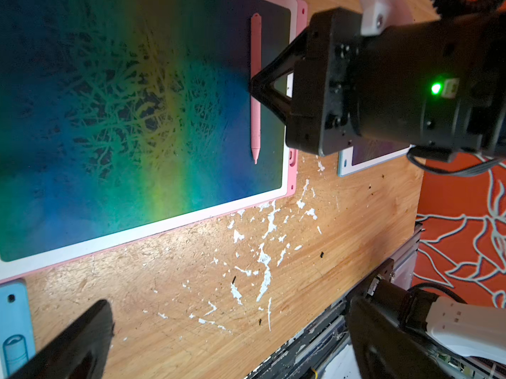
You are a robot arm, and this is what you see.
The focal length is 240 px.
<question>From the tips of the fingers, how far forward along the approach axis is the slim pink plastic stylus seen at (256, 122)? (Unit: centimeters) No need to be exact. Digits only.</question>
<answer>16</answer>
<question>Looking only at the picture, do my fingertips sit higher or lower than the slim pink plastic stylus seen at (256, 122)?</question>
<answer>lower</answer>
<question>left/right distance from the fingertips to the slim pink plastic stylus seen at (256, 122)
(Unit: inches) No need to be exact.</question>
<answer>right by 1</answer>
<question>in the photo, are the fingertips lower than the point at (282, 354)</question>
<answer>no</answer>
